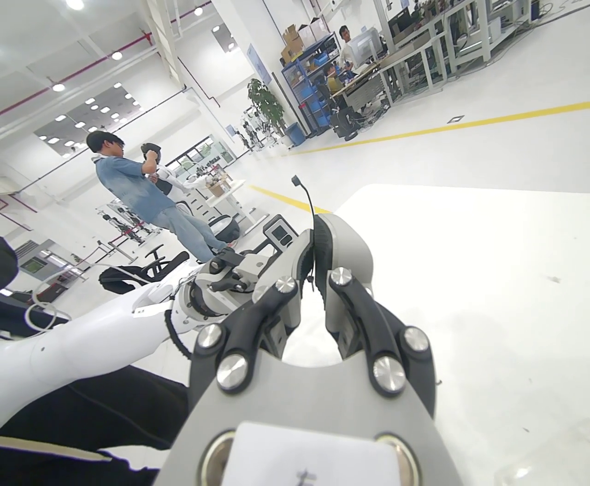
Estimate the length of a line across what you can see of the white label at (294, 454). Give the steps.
Physical size ≈ 3.6 cm
Opposite edges: (230, 454), (395, 454)
Size in pixels = 395 - 230 = 165 px
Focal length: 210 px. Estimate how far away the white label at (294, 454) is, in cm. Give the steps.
Distance = focal length × physical size / size in pixels = 210 × 3.6 / 165 = 4.6 cm
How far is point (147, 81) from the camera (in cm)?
517.8
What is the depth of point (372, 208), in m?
0.609
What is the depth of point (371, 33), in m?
3.395
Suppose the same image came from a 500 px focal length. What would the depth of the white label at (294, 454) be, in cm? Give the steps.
Distance = focal length × physical size / size in pixels = 500 × 3.6 / 165 = 10.9 cm
